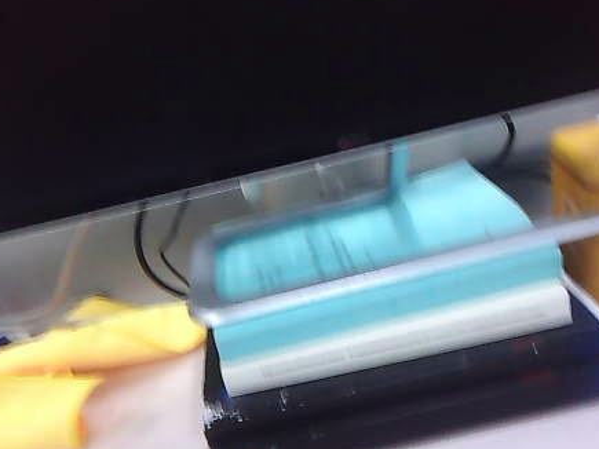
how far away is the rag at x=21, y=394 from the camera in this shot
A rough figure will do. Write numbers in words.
Fifty-two centimetres.
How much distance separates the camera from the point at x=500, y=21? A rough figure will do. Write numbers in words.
Forty-three centimetres.
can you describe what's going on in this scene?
it's a blurry, tilted view of a cluttered light surface with a big dark area across the top. a light blue and white item sits on something black, with a pale bar in front of it. there's soft yellow material on the left, a yellow boxy object on the right and some dark cables behind.
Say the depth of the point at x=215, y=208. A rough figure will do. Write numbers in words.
Sixty-one centimetres.
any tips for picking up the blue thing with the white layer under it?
grip it firmly from the sides and lift slowly
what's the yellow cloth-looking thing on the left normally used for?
if it's a cloth, it's normally used for wiping and cleaning surfaces.
